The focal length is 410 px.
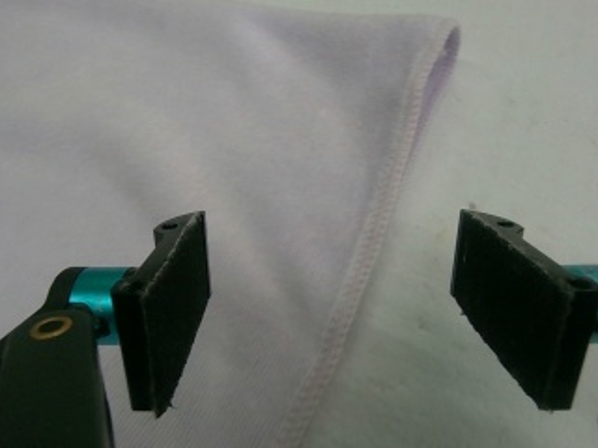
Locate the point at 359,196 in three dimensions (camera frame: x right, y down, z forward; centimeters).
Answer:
(2.1, -1.0, 14.5)

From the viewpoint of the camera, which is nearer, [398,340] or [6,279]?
[398,340]

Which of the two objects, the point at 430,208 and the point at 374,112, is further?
the point at 374,112

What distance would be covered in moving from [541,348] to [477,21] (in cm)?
16.6

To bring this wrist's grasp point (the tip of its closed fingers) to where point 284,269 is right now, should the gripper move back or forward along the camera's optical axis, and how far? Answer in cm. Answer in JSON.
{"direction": "forward", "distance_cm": 2.2}

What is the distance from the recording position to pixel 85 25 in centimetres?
23.6

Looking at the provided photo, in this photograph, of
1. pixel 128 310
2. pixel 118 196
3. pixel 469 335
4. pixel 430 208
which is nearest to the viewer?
pixel 128 310

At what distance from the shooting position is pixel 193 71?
0.196 meters

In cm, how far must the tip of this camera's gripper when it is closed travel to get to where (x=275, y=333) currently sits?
3.2

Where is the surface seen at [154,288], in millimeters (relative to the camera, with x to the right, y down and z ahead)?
(-25, 11, 71)

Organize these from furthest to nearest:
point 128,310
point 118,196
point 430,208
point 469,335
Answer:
point 118,196 > point 430,208 > point 469,335 > point 128,310

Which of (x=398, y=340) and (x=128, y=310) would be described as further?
(x=398, y=340)

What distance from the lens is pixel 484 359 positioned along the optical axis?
0.368ft

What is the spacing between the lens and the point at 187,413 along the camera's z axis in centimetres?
11.6

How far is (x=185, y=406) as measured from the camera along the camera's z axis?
0.117 meters

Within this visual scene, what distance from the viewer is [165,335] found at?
74 millimetres

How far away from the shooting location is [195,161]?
0.543 feet

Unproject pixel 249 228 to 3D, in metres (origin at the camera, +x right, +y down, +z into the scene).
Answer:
(-0.018, 0.002, 0.145)

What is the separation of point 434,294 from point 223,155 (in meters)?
0.096

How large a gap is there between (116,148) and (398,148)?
12.0 centimetres

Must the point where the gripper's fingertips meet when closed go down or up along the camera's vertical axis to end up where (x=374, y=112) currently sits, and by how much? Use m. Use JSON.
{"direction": "up", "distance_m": 0.051}

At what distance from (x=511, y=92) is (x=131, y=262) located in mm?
157

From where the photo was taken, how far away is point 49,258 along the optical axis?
0.497ft

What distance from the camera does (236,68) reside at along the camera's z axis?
0.193 m

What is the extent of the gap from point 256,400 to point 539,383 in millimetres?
73

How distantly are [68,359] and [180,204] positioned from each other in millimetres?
102

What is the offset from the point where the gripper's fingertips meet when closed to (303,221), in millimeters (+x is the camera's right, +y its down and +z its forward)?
(-5, -7, 31)
